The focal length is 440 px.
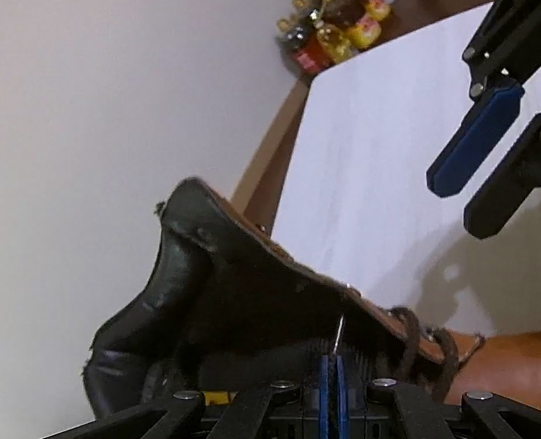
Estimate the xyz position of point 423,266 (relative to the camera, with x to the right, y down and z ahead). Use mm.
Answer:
(108, 33, 299)

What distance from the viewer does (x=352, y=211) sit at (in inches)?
14.90

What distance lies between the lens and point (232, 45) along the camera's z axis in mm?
1701

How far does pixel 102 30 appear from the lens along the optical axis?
137.0cm

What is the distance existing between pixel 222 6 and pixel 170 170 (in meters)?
0.710

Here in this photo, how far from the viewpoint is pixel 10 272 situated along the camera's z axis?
1.240m

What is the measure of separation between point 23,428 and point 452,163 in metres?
1.600

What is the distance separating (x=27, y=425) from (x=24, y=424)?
0.012 meters

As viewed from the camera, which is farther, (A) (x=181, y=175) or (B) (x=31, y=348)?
(A) (x=181, y=175)

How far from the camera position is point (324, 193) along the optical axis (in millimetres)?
418

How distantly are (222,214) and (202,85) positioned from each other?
61.64 inches

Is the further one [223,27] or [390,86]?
[223,27]

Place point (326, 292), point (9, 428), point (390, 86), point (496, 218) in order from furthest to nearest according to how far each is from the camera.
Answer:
point (9, 428)
point (390, 86)
point (326, 292)
point (496, 218)

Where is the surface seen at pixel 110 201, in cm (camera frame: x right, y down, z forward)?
(-55.5, -7.1, 145.8)

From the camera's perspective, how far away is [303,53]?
177.0 cm

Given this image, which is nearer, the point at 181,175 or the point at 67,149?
the point at 67,149

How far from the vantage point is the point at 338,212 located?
0.390 meters

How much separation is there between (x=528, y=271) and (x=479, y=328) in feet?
0.156

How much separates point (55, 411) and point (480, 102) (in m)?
1.603

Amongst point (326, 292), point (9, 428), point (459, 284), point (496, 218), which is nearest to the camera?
point (496, 218)

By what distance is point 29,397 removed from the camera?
1.257m

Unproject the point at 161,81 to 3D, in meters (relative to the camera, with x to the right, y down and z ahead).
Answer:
(-0.407, -0.509, 1.532)

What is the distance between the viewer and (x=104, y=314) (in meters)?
1.456
